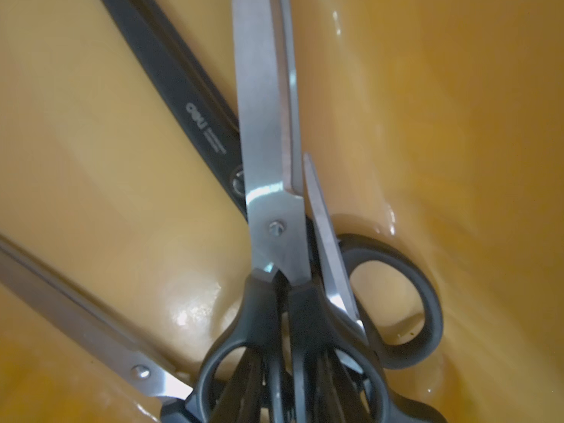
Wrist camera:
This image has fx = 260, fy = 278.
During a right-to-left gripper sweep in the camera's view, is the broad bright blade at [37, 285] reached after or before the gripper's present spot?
after
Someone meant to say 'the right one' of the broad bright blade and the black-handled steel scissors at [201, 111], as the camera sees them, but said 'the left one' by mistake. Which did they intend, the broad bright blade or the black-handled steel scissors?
the black-handled steel scissors
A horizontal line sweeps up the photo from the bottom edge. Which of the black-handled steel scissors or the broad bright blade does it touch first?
the broad bright blade
